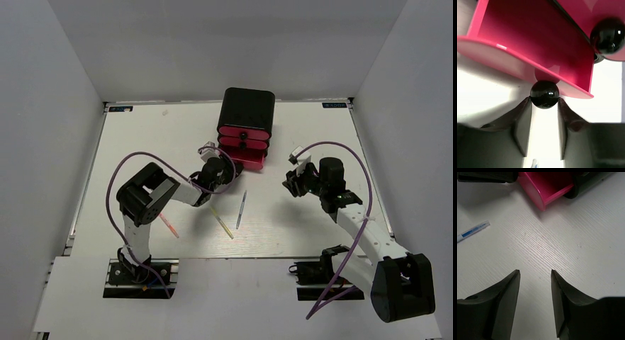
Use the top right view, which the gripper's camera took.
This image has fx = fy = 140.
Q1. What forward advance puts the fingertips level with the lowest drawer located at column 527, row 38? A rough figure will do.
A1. Approx. 5 cm.

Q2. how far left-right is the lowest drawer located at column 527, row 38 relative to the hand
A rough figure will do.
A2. That's 2 cm left.

